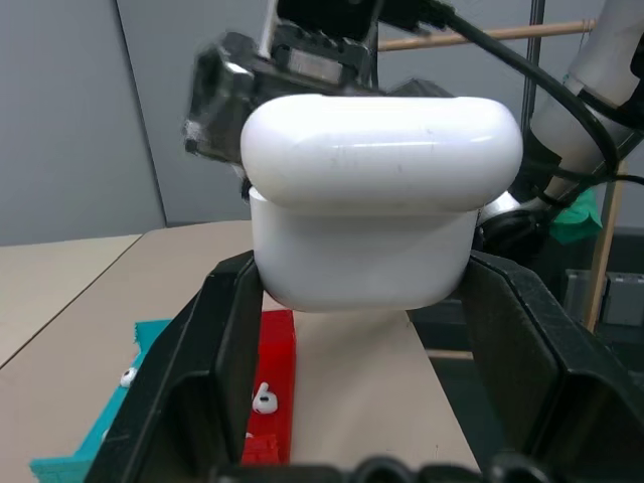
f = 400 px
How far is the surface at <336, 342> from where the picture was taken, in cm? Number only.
34.4
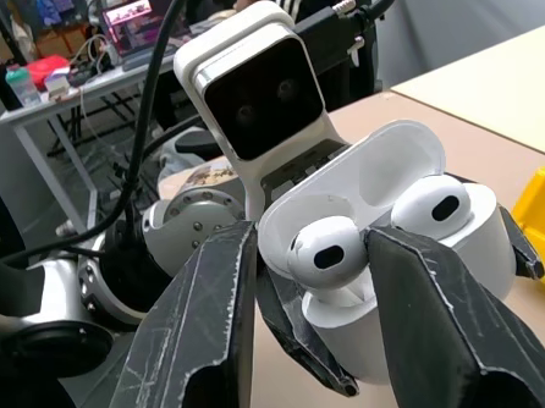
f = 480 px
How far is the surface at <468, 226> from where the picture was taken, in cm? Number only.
11.9
